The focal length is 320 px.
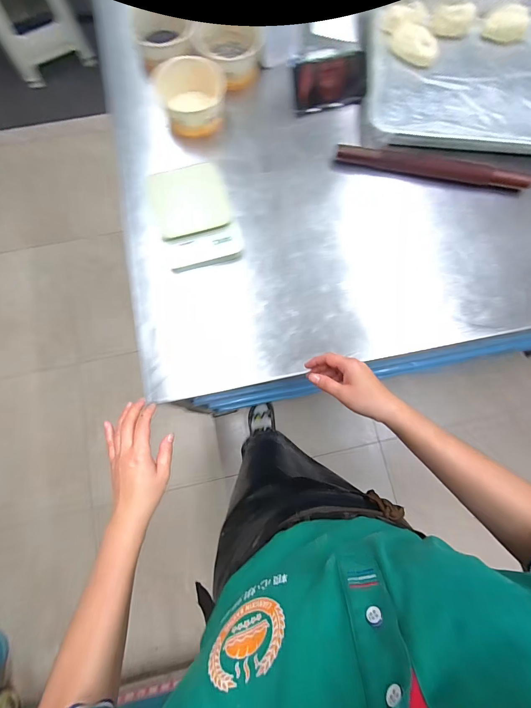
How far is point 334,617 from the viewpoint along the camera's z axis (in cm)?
20.8

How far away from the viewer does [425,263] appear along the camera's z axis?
66.2 centimetres

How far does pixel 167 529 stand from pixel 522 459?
1507 mm

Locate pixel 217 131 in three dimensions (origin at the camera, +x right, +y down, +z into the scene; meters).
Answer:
(-0.103, -0.477, 0.693)

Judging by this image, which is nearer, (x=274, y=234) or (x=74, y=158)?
(x=274, y=234)

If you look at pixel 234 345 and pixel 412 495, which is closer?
pixel 234 345

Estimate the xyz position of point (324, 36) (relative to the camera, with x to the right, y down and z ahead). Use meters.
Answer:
(0.141, -0.762, 0.775)

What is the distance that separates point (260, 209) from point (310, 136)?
0.719ft

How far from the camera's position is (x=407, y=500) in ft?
4.330

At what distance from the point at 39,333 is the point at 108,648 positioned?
4.851 feet

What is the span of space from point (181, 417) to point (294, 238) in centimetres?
97.5

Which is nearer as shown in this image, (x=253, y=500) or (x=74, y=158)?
(x=253, y=500)

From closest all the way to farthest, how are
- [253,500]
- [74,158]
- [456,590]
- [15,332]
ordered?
[456,590], [253,500], [15,332], [74,158]

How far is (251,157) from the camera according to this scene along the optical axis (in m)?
0.683

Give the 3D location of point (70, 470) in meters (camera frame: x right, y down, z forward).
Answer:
(-0.816, 0.490, 1.356)

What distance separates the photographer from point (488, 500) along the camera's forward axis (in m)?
0.363

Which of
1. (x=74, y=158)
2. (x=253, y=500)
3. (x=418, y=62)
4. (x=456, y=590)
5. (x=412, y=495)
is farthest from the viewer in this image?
(x=74, y=158)

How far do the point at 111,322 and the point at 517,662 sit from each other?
5.421 ft

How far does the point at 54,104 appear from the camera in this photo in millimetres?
1862

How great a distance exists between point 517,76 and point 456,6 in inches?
8.58

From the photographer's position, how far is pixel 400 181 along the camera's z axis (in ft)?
2.261

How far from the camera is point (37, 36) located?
1670 millimetres

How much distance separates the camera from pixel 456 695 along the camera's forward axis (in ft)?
0.527
